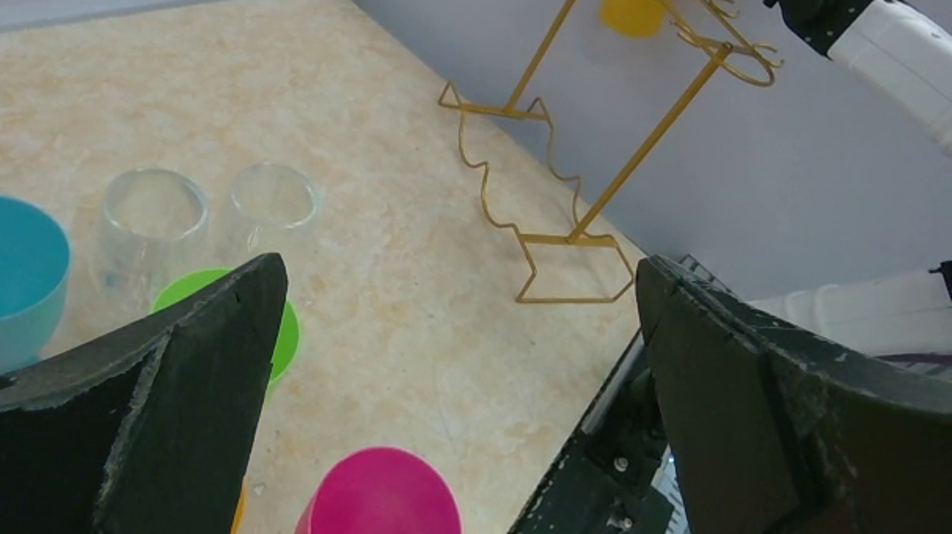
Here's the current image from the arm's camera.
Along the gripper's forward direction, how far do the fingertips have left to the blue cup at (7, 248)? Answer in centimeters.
About 12.1 cm
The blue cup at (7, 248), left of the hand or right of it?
Left
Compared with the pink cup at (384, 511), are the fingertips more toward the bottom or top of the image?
Top
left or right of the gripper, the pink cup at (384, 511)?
Left
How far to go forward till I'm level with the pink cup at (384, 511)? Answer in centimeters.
About 0.6 cm
